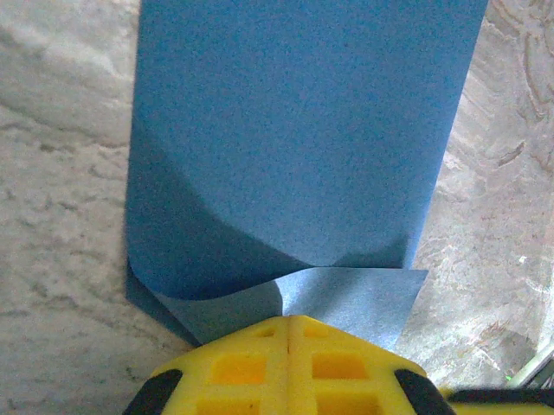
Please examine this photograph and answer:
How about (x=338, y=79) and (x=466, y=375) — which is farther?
(x=466, y=375)

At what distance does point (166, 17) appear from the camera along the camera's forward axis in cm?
5.3

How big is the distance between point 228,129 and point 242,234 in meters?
0.023

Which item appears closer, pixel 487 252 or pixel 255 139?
pixel 255 139

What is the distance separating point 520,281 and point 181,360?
24.0 cm

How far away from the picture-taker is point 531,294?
254 mm

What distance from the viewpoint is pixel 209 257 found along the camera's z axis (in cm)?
7.2

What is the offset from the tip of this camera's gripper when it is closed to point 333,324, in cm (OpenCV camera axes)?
(1.5, 0.1, 1.2)

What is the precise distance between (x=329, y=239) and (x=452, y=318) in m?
0.114

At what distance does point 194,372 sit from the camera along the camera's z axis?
0.207 ft

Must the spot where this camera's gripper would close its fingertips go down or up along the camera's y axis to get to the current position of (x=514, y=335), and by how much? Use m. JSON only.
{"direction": "down", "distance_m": 0.064}

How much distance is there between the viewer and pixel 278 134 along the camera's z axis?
73mm

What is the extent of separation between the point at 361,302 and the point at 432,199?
1.77 inches

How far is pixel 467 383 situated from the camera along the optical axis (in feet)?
0.733

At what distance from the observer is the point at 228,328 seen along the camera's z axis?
79 mm

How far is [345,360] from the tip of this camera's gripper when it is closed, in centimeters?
2.5

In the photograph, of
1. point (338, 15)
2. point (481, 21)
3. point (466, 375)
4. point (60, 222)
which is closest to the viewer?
point (60, 222)

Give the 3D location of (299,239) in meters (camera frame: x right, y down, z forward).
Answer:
(0.005, 0.008, 0.087)

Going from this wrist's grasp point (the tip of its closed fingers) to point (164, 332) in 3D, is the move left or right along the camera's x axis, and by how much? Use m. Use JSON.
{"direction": "left", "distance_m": 0.026}

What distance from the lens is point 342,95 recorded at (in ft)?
0.265

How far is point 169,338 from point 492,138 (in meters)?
0.138

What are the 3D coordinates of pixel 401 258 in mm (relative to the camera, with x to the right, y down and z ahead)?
(42, 17, 118)

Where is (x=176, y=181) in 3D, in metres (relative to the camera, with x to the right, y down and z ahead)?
(-0.019, -0.005, 0.063)

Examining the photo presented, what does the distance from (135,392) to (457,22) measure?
0.127 metres

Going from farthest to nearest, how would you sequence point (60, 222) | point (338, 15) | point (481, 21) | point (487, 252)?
point (487, 252)
point (481, 21)
point (338, 15)
point (60, 222)

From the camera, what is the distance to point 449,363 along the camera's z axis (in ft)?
0.613

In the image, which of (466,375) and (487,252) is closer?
(487,252)
